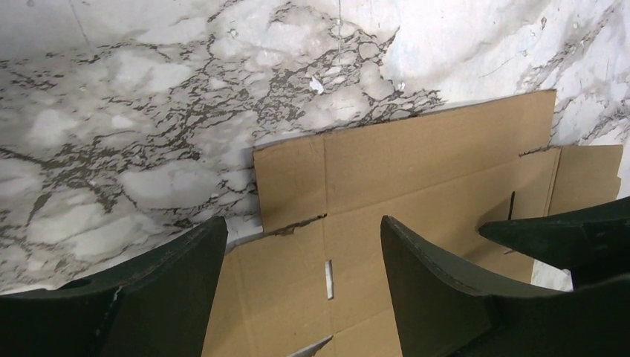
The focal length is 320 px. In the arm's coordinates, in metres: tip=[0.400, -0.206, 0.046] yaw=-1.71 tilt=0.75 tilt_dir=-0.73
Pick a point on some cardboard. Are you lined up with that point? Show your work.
Cardboard: pixel (429, 170)
Going straight down, the gripper lands at: (281, 206)
Offset right in the image ≈ 0.106 m
Offset up in the image ≈ 0.008 m
Image right, in the arm's axes = (cos(yaw), sin(yaw)) = (cos(-1.71), sin(-1.71)) = (-0.139, -0.990)
Image up, in the arm's axes = (-sin(yaw), cos(yaw)) = (0.990, -0.139)
Move = offset right × image right + offset up × image up = 0.106 × (-0.139, -0.990) + 0.008 × (0.990, -0.139) = (-0.007, -0.106) m
Goal = tip + move = (0.400, -0.206) + (-0.007, -0.106) = (0.393, -0.312) m
Distance to move = √((-0.007)² + (-0.106)²) = 0.106 m
Lined up (within 0.02 m)? 0.106 ≥ 0.02, so no
